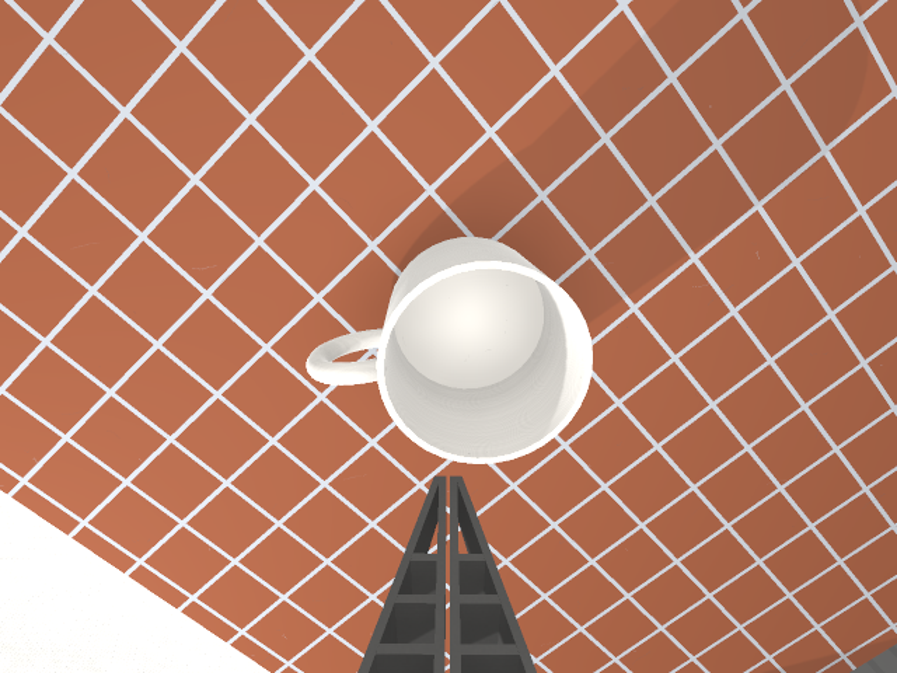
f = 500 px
If I'm looking through this camera, how far away is the mug? Answer: 28.6 cm
Measure how far the spot at pixel (90, 380) is from the gripper's fingertips. Answer: 24.5 cm
In the left-right direction, how far is the mug from the fingers? Answer: Right by 1.3 cm
How far does the spot at pixel (865, 300) sit to either side of the jaws? Answer: Right by 24.4 cm
The spot at pixel (656, 191) - up or down from the gripper axis in the wrist image? Answer: Up
